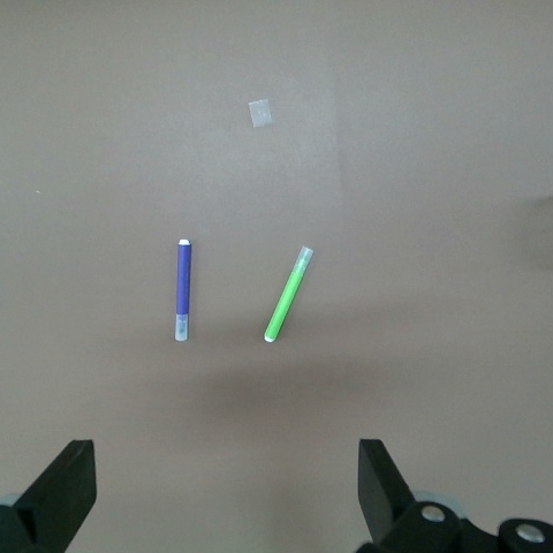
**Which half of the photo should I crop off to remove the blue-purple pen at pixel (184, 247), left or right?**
left

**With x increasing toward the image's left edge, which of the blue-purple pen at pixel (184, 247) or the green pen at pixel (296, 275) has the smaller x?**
the green pen

